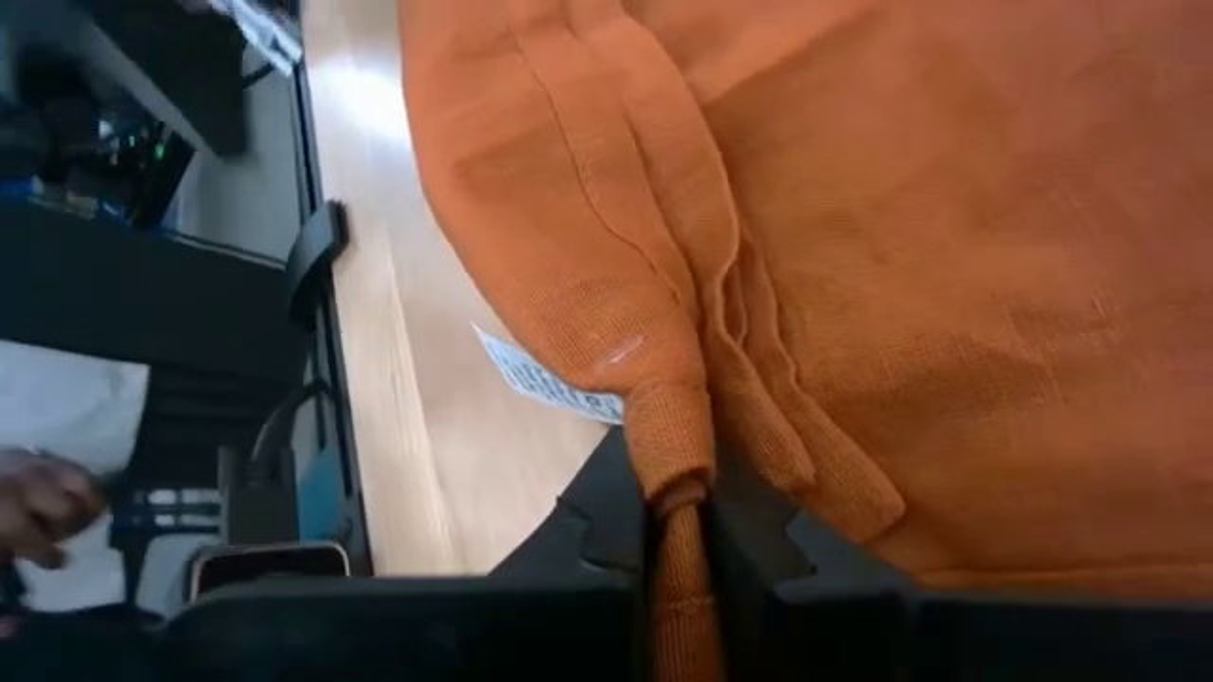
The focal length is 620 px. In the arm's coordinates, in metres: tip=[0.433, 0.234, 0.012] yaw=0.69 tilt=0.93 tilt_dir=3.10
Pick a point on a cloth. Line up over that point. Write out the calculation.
Cloth: at (668, 427)
Going straight down, the gripper lands at: (730, 449)
Gap right in the image ~ 0.013 m (measured parallel to the ground, though from here the point appears left of the landing spot)
Gap up in the image ~ 0.002 m
Image right, in the arm's axes = (cos(yaw), sin(yaw)) = (cos(0.69), sin(0.69)) = (0.771, 0.637)
Image up, in the arm's axes = (-sin(yaw), cos(yaw)) = (-0.637, 0.771)
Move = gap right * image right + gap up * image up = 0.013 * (0.771, 0.637) + 0.002 * (-0.637, 0.771) = (0.009, 0.010) m
Goal = tip + move = (0.433, 0.234) + (0.009, 0.010) = (0.442, 0.244) m
Length of the move = sqrt(0.009**2 + 0.010**2) = 0.013 m
Lined up already (within 0.02 m)? 0.013 < 0.02, so yes
